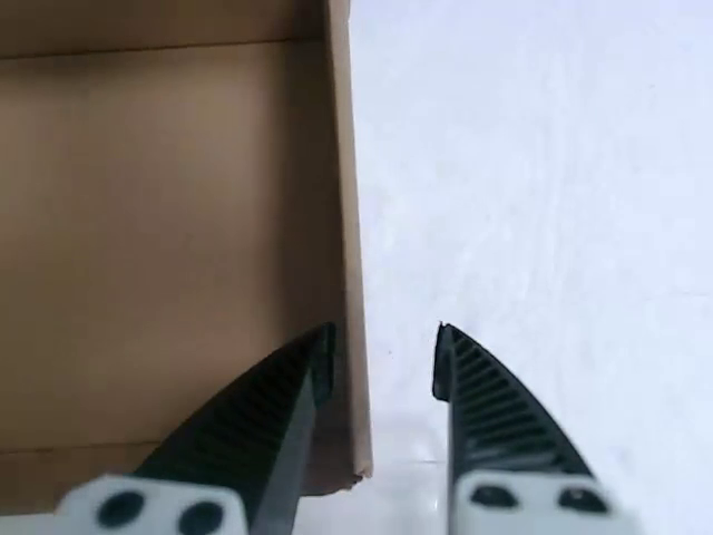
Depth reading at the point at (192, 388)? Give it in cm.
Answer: 18.5 cm
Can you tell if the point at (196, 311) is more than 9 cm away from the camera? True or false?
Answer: true
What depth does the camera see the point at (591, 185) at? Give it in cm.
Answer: 20.1 cm
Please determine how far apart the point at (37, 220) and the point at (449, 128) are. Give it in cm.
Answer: 16.0 cm
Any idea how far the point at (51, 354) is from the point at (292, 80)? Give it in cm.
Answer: 13.5 cm
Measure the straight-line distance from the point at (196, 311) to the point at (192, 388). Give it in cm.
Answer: 2.8 cm
